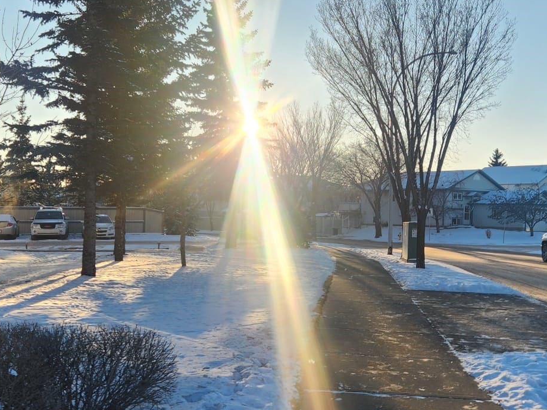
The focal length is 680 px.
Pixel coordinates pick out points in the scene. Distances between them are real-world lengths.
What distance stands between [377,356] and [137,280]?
8.55 m

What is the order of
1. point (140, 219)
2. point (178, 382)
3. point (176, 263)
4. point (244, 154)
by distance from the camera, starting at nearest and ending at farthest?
point (178, 382) < point (176, 263) < point (244, 154) < point (140, 219)

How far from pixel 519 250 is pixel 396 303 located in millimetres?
30462

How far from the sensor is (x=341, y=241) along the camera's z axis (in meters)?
50.0

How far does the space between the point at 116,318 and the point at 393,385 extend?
4.88 meters

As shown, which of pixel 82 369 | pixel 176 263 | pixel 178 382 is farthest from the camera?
pixel 176 263

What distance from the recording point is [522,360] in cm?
778

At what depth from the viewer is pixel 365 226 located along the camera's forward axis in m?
74.3

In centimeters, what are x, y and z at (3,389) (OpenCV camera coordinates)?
(-139, 95, 348)

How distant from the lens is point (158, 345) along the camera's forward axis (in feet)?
19.3

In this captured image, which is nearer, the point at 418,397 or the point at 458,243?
the point at 418,397

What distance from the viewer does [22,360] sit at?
391cm

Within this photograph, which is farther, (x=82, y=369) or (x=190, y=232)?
(x=190, y=232)

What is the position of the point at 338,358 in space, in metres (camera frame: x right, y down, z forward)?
(0.76, 1.81, 7.96)

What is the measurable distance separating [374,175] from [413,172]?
3676 cm

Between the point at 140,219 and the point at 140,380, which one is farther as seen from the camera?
the point at 140,219

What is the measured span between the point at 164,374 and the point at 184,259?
14.2 m

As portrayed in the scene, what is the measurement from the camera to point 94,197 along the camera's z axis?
54.6 ft

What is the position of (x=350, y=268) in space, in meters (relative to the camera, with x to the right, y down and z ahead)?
(2.39, 2.00, 21.27)

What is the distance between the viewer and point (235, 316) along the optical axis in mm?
10539

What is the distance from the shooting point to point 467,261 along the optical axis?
89.3 feet

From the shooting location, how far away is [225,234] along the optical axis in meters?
30.8

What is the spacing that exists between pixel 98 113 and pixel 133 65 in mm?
1519
